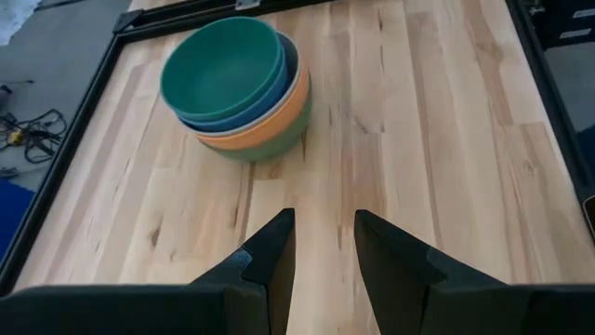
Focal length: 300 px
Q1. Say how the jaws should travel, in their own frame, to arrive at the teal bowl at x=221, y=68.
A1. left: 115 mm, then up: 47 mm, then forward: 322 mm

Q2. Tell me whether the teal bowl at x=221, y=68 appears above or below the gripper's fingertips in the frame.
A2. above

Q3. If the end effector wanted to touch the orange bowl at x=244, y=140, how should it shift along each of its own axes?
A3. left: 72 mm, then down: 28 mm, then forward: 232 mm

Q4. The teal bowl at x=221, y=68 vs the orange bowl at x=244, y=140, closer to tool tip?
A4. the orange bowl

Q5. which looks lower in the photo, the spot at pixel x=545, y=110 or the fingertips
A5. the fingertips

